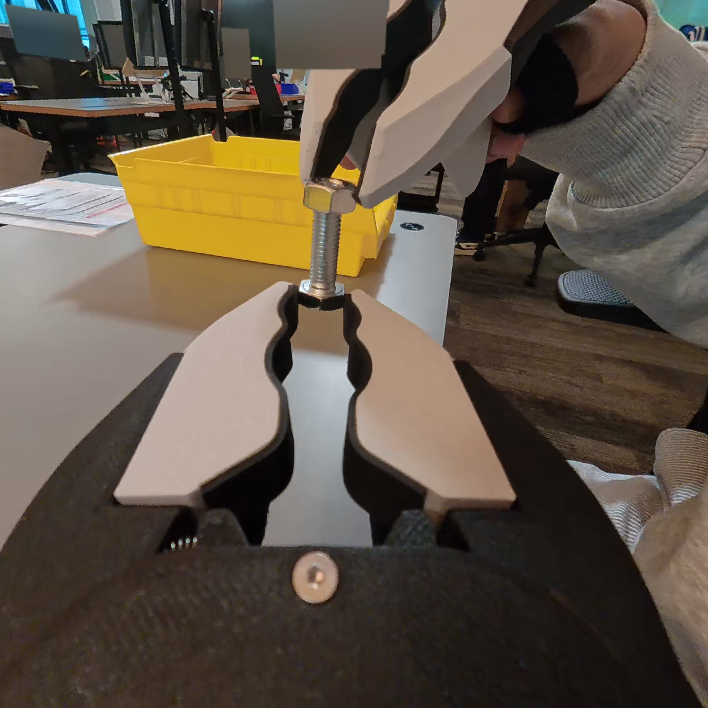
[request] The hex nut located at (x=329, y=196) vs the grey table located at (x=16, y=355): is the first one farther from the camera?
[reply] no
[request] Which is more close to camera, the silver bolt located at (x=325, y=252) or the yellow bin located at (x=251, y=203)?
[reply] the silver bolt
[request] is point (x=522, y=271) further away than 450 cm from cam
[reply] no
